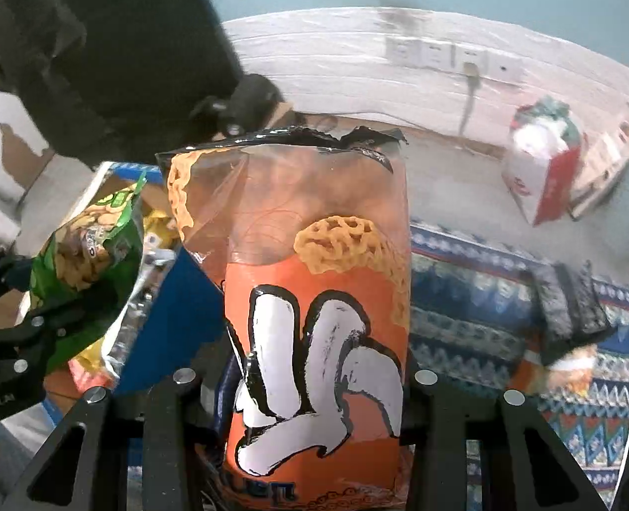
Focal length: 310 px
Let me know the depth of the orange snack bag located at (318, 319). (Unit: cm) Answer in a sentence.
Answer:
The depth of the orange snack bag located at (318, 319) is 7.4 cm.
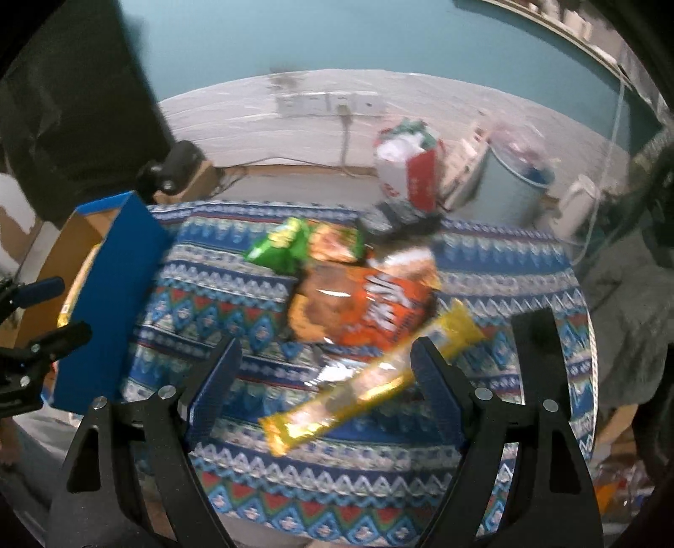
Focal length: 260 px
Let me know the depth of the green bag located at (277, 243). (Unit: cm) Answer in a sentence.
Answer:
The depth of the green bag located at (277, 243) is 28.0 cm.
